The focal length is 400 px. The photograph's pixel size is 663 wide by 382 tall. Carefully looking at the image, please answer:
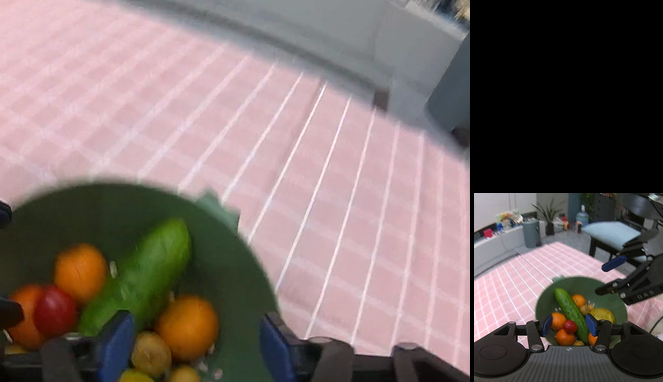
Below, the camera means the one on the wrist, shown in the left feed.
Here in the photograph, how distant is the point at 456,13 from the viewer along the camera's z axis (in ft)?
4.556

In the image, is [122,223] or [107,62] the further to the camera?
[107,62]

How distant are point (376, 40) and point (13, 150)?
1.506 metres

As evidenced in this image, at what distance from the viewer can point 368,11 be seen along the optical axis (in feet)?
4.647

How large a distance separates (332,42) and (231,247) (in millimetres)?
1533

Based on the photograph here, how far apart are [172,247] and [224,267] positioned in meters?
0.036

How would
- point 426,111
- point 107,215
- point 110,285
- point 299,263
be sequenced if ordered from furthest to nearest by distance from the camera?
point 426,111 → point 299,263 → point 107,215 → point 110,285

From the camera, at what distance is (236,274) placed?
0.245 meters

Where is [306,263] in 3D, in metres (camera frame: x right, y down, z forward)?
(0.063, 0.062, 0.341)

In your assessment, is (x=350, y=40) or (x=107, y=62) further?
(x=350, y=40)

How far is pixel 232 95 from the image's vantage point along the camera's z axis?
47.4 centimetres

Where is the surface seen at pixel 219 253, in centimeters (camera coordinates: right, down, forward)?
(-1.0, 4.0, 25.3)

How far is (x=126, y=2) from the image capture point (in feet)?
4.831

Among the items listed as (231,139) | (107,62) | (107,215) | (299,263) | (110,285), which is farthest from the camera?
(107,62)

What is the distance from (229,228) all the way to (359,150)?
0.913ft

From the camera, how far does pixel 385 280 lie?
34.9 centimetres

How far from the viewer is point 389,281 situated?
35.0cm

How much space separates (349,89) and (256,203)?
116.0 centimetres

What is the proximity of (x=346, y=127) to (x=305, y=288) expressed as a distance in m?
0.246

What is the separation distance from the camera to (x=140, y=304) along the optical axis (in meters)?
0.230

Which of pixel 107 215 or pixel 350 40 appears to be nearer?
pixel 107 215

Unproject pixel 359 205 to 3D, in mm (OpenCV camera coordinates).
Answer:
(130, 13, 404)

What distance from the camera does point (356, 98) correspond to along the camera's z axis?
1.359 meters
